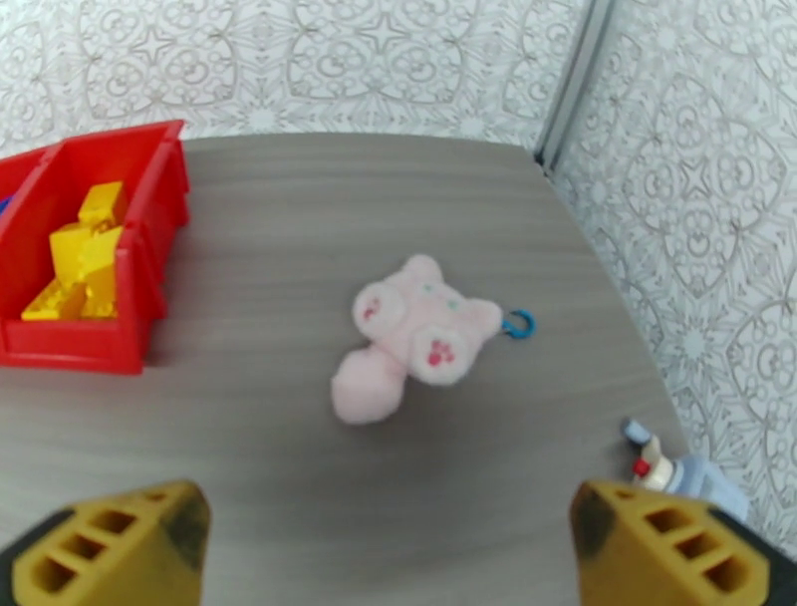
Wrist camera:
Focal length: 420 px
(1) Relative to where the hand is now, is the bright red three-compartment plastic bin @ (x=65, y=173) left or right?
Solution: Left.
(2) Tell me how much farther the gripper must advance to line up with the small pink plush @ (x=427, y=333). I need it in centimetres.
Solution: 12.4 cm.
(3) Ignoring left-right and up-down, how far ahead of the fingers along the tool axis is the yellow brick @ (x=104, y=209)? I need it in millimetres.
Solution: 192 mm.
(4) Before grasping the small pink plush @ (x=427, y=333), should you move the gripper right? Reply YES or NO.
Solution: YES.
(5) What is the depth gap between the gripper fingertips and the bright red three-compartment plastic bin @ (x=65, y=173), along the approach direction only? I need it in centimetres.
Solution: 19.3 cm.
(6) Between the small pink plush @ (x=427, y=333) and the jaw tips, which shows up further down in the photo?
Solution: The jaw tips.
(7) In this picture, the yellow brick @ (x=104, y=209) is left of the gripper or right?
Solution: Left.
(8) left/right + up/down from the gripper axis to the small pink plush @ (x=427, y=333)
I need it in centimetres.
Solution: Right by 1.5 cm, down by 2.5 cm.
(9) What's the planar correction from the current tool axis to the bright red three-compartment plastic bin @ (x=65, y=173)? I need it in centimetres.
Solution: Left by 25.8 cm, up by 7.1 cm.
